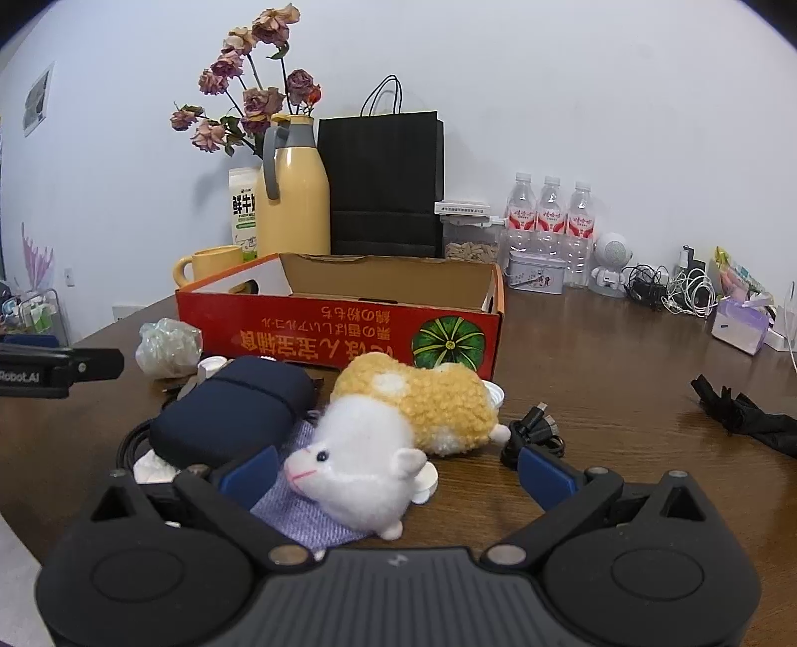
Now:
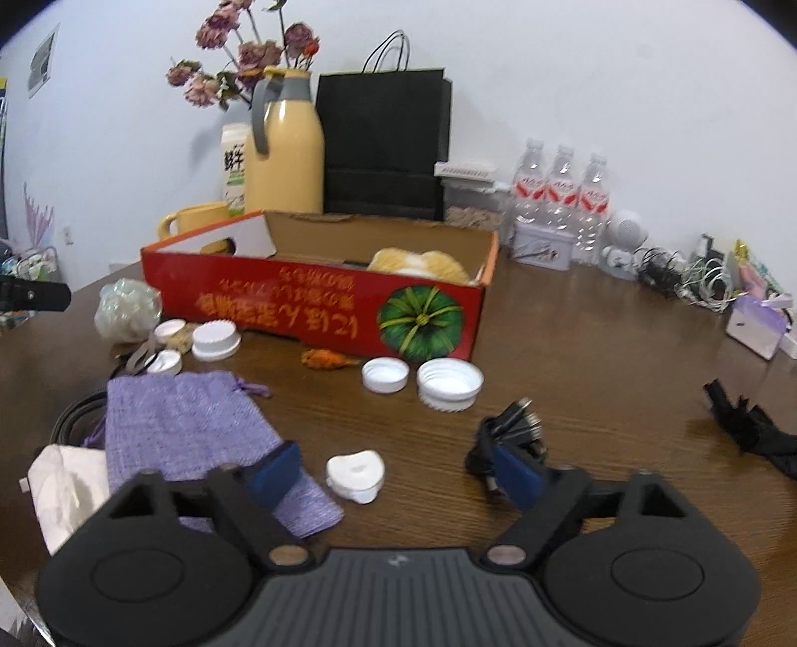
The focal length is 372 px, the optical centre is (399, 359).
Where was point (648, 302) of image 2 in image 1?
[637, 316]
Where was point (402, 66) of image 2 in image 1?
[397, 109]
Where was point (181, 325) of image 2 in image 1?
[222, 360]
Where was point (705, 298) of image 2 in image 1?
[690, 306]
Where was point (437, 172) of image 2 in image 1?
[437, 210]
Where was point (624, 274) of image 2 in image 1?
[614, 292]
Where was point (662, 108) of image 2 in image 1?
[639, 131]
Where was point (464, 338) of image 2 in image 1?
[486, 359]
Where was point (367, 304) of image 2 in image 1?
[402, 335]
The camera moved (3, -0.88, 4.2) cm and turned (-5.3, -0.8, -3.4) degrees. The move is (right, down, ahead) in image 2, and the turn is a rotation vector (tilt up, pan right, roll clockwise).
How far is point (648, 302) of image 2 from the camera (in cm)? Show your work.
Same point in image 1: (637, 316)
Lens distortion: too large to triangulate
Estimated depth ≈ 49.2 cm
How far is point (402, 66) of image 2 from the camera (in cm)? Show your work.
Same point in image 1: (397, 109)
Lens distortion: too large to triangulate
Estimated depth ≈ 58.1 cm
